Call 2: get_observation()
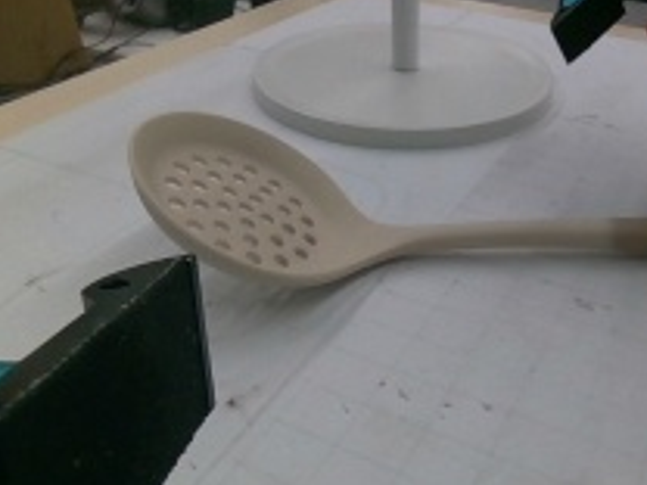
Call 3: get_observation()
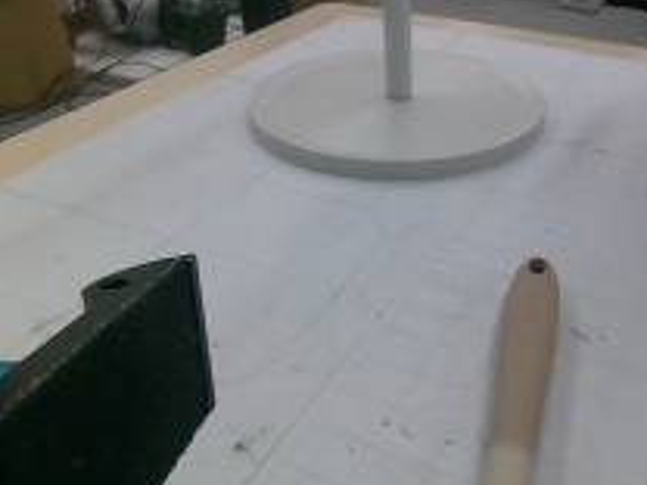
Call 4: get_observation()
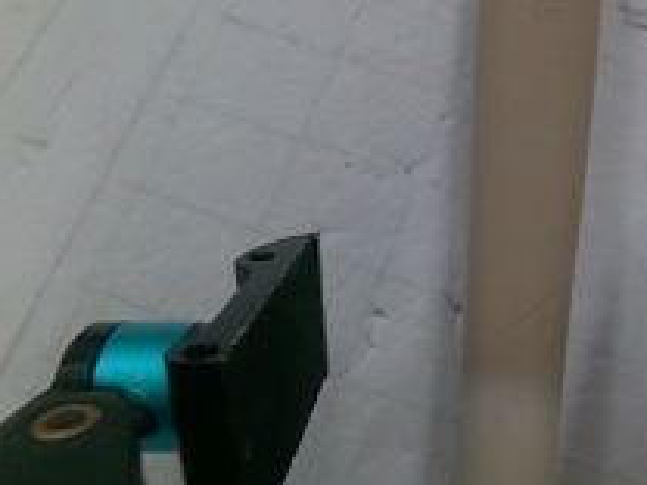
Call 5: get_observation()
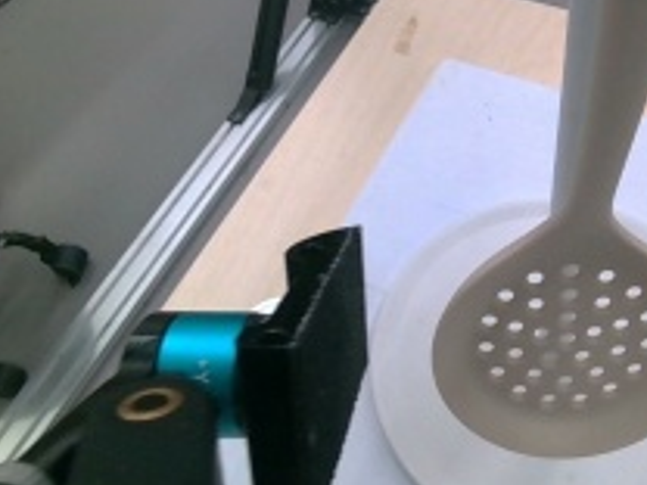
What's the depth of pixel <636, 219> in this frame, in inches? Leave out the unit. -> 15.9
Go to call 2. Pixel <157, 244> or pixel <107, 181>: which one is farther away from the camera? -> pixel <107, 181>
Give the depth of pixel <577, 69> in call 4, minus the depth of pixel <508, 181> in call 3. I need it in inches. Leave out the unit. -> -11.1
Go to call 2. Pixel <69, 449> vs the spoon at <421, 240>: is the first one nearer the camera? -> Yes.
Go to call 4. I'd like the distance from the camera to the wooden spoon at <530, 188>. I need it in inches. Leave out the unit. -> 4.2
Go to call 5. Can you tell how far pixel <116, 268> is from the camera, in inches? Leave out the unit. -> 50.1
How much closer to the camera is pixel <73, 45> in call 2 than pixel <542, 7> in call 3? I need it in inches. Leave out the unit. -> 33.1
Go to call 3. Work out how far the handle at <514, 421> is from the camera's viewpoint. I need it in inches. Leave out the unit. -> 8.9
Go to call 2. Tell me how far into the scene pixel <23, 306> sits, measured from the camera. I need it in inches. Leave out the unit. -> 11.6
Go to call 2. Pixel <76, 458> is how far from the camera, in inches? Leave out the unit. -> 2.8
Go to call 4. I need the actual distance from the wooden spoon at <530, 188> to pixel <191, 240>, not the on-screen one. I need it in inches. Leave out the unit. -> 2.4
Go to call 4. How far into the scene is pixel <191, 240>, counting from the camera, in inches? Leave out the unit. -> 5.0
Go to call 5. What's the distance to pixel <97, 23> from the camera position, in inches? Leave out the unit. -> 64.0
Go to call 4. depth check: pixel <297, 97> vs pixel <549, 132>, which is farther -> pixel <297, 97>
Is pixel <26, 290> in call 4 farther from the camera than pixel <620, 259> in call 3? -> No.
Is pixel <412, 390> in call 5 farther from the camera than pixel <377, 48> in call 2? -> No.
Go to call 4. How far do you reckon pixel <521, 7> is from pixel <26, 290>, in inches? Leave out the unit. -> 3.9
